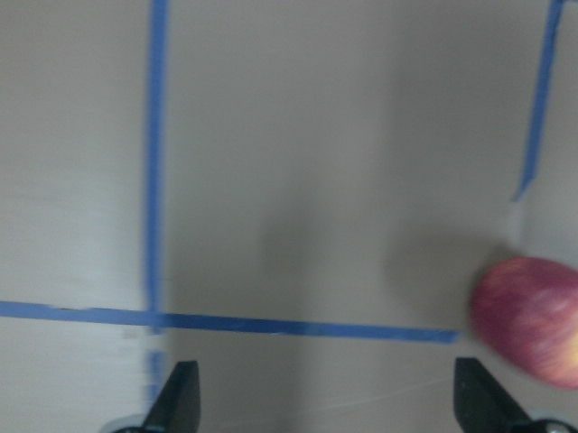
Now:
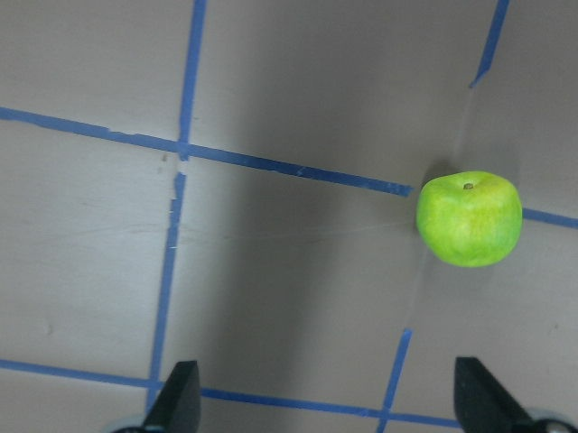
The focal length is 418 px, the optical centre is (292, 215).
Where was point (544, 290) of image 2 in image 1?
out of view
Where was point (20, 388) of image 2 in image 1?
out of view
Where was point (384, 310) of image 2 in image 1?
out of view
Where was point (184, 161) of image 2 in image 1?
[157, 336]
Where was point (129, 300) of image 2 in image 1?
out of view
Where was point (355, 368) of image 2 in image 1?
out of view
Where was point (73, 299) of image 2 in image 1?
out of view
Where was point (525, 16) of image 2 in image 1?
out of view
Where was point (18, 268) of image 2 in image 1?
out of view
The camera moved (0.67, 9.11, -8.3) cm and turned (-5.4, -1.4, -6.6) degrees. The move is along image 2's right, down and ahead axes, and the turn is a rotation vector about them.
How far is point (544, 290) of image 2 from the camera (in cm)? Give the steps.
Same point in image 1: out of view, so can't triangulate
Estimated depth: about 41.8 cm
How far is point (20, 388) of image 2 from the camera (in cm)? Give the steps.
Same point in image 1: out of view, so can't triangulate
Estimated depth: about 41.2 cm
